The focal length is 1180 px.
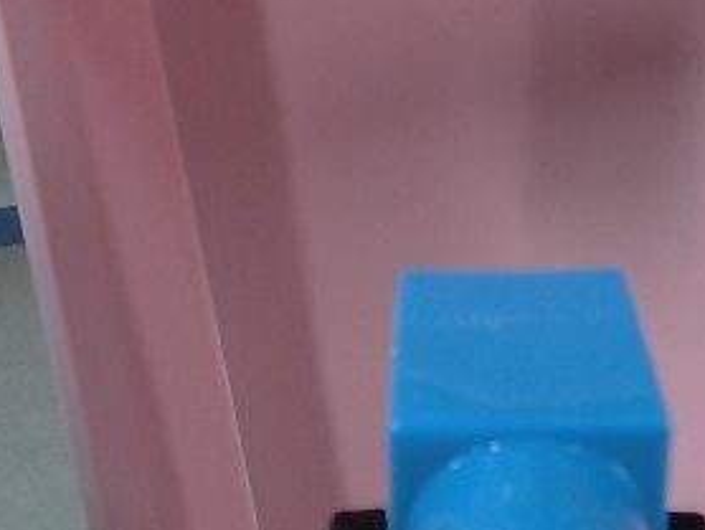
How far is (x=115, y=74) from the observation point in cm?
27.0

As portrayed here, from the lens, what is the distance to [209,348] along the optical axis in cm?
31.1

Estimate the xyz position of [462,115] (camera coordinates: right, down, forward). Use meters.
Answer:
(0.029, -0.039, 0.304)

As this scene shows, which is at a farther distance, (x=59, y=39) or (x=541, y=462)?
(x=59, y=39)

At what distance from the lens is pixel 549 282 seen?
164 millimetres

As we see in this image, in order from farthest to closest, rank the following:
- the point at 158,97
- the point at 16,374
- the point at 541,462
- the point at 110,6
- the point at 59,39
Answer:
the point at 16,374
the point at 158,97
the point at 110,6
the point at 59,39
the point at 541,462

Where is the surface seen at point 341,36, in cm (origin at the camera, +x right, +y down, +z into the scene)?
(-0.3, -5.9, 30.3)

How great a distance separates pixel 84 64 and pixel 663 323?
0.531 ft

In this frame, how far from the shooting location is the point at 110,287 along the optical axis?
0.784ft

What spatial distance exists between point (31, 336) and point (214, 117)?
75mm

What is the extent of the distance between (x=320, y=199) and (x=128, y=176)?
6.1cm

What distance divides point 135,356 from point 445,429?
0.12 meters

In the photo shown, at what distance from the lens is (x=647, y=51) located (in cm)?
30.0

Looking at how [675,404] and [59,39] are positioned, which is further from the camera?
[675,404]

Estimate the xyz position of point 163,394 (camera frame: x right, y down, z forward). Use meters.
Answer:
(-0.040, 0.028, 0.262)

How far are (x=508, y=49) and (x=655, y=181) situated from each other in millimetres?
52

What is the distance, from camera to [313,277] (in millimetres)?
311

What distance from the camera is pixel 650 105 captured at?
302 mm

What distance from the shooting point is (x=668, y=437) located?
13.5 centimetres

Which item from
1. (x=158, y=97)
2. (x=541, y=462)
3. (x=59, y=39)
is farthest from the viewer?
(x=158, y=97)

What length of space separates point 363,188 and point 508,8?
2.38 inches

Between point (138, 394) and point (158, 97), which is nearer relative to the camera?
point (138, 394)

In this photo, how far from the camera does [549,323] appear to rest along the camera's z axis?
6.06 inches
